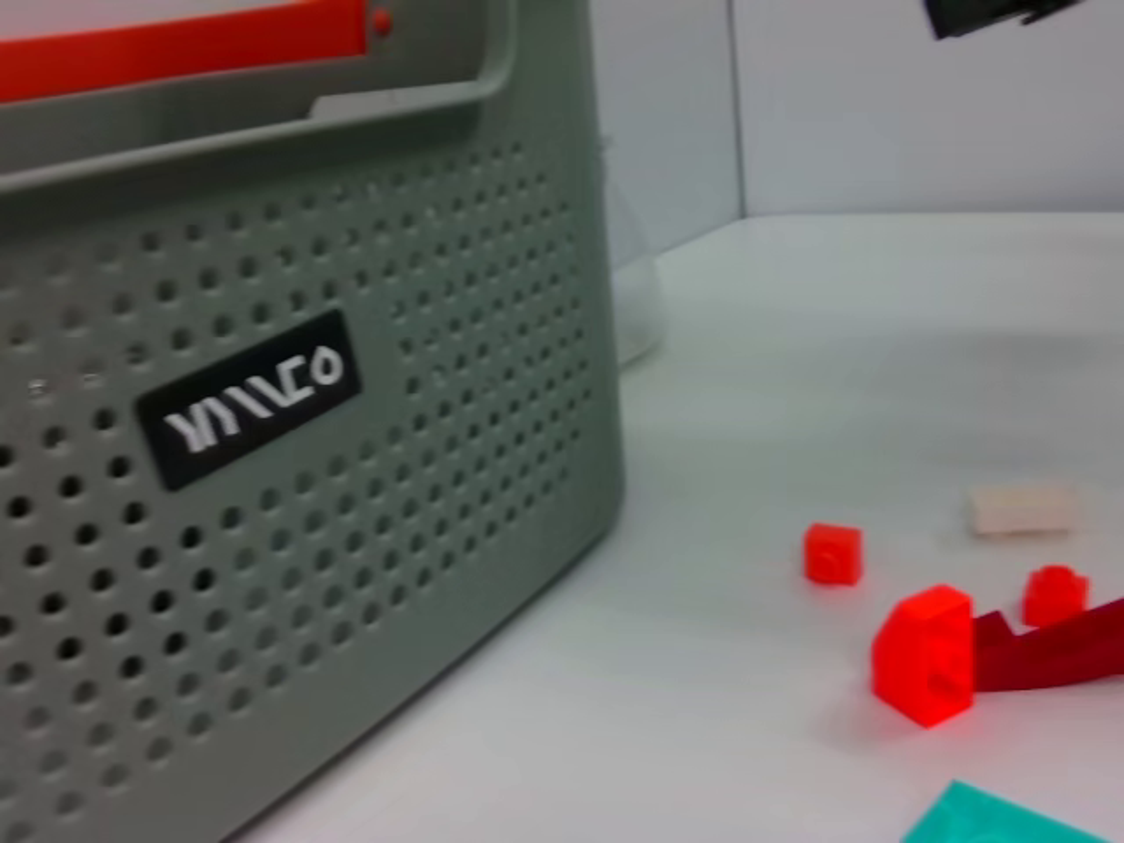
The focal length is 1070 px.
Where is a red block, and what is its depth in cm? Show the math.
Position in the image: (922, 645)
Edges: (922, 594), (922, 724)
Apparent size = 724 - 594 = 130 px
Physical size ≈ 3.3 cm
Distance from the camera = focal length · physical size / apparent size = 1070 · 3.3 / 130 = 27.2 cm
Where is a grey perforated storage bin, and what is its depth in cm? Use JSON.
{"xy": [309, 431], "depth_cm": 25.0}
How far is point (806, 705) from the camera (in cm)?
28.1
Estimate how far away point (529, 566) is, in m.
0.331
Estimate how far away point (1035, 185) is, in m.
0.807
